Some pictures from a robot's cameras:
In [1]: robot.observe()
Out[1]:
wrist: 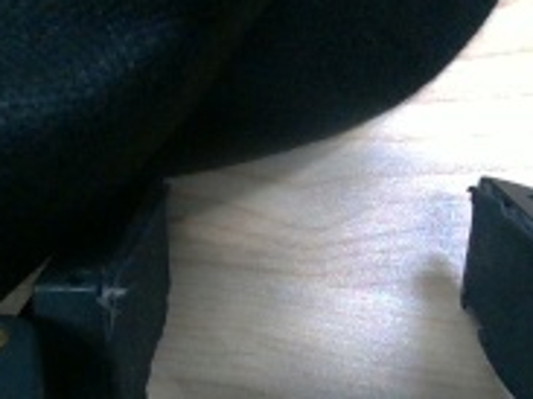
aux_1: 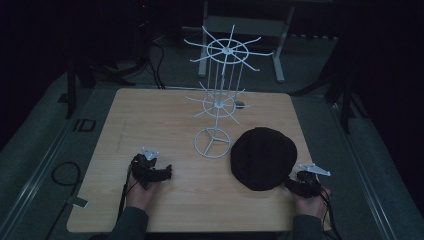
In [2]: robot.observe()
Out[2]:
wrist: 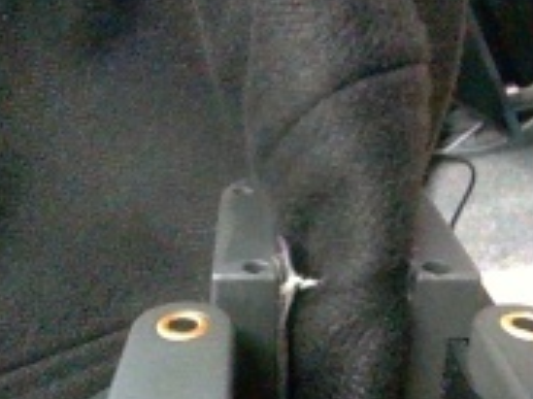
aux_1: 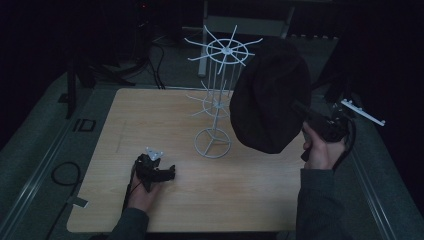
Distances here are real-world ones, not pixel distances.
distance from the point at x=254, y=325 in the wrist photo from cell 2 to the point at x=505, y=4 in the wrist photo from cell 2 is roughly 2038 mm
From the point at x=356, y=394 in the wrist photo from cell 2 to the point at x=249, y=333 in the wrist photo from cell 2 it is 15 mm.
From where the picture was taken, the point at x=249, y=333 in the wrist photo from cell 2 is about 80 mm away.
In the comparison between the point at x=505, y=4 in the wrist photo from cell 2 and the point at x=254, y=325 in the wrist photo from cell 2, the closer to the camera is the point at x=254, y=325 in the wrist photo from cell 2.
